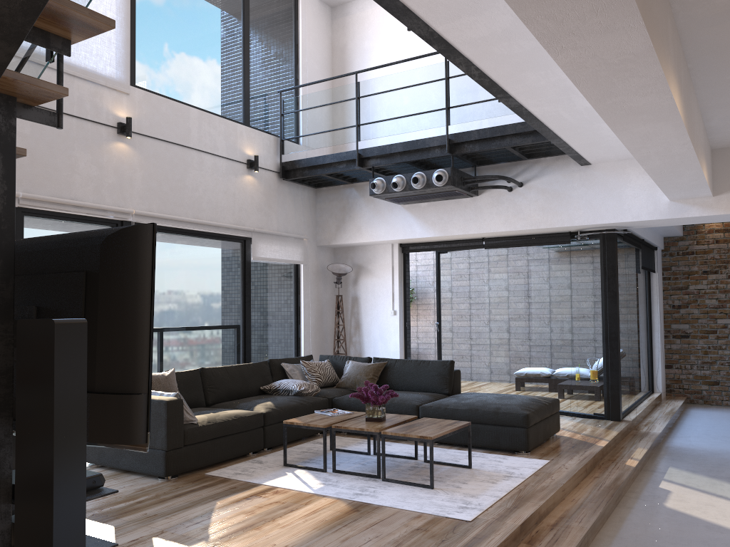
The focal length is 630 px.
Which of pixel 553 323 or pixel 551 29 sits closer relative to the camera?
pixel 551 29

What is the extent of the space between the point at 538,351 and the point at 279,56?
477 cm

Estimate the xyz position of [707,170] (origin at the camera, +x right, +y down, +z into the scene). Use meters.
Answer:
(2.83, -0.93, 5.23)

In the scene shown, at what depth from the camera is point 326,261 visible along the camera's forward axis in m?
8.40

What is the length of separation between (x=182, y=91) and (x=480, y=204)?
3.38m

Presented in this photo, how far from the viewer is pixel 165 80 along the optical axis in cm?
626

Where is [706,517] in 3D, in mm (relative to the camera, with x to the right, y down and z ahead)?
(2284, 1570, 4232)

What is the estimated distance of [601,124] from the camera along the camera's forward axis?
5036mm

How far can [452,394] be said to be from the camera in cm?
640

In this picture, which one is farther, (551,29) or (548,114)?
(548,114)

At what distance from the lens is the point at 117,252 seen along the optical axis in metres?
2.11

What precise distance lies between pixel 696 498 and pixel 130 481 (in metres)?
4.13

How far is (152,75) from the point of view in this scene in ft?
20.1

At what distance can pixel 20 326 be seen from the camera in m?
1.37

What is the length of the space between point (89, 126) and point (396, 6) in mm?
3503

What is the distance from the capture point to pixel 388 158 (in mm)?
6897

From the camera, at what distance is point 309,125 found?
7394mm

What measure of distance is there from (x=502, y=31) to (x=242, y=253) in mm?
4459

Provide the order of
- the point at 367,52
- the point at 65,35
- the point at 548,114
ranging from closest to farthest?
1. the point at 65,35
2. the point at 548,114
3. the point at 367,52

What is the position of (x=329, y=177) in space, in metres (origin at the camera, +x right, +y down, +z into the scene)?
(-0.42, -1.26, 7.57)

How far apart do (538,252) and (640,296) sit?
74.2 inches

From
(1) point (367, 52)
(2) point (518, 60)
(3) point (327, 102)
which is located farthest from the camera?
(1) point (367, 52)

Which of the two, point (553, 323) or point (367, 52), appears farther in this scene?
point (367, 52)
